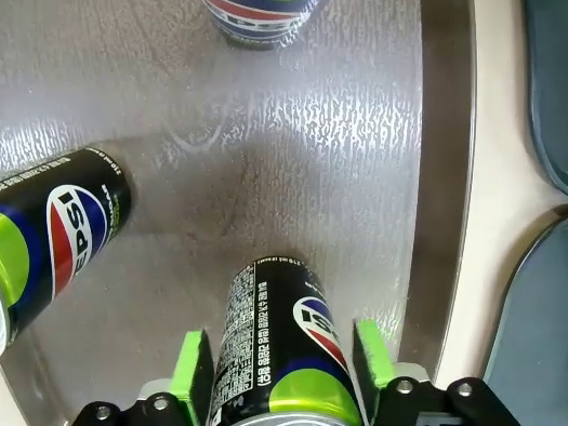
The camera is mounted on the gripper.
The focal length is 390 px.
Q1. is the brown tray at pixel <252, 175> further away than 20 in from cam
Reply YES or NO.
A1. NO

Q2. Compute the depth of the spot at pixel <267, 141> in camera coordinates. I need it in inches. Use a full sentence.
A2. The distance from the camera to the spot at pixel <267, 141> is 7.5 in.

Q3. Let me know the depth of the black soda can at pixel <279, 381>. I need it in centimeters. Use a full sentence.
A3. In this image, the depth of the black soda can at pixel <279, 381> is roughly 10.0 cm.

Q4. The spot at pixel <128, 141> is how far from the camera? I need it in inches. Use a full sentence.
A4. Along the camera's viewing axis, the spot at pixel <128, 141> is 7.3 in out.

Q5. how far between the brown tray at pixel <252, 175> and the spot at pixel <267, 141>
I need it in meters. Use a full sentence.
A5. The segment joining the brown tray at pixel <252, 175> and the spot at pixel <267, 141> has a length of 0.019 m.

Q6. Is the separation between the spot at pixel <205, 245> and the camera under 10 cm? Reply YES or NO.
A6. NO

